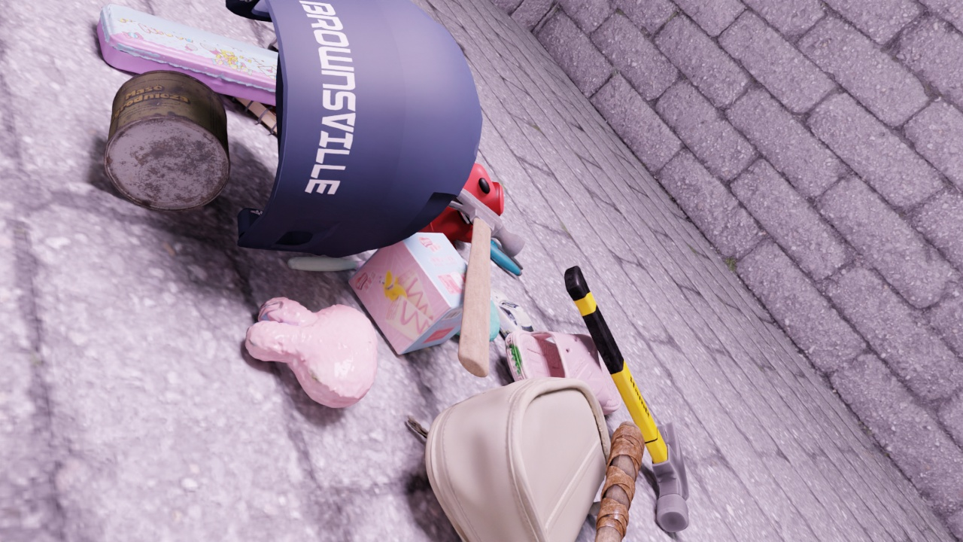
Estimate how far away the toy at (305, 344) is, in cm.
55.0
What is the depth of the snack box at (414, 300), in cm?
69.5
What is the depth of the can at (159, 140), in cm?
56.1
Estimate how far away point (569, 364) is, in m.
0.794
